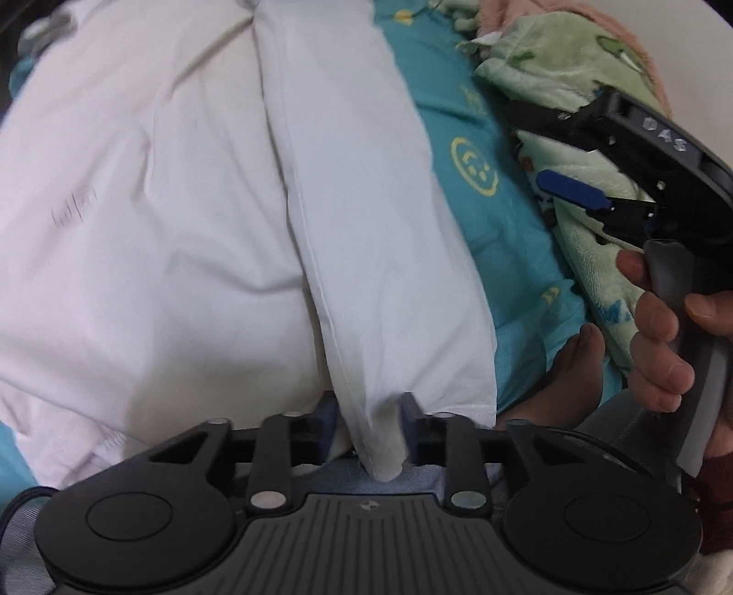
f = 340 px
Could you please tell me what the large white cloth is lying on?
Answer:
The white cloth is lying on a teal sheet with yellow designs.
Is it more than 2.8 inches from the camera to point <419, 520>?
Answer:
No.
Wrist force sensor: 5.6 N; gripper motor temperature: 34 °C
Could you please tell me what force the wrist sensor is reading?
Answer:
The wrist force sensor is reading 5.6 N.
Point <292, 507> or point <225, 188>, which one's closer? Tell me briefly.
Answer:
Should be point <292, 507>.
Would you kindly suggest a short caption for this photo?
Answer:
White garment spread out before a gripper
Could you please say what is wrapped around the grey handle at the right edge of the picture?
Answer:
A person's hand
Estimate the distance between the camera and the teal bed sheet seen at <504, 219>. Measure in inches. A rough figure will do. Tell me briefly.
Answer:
Close to 13 inches.
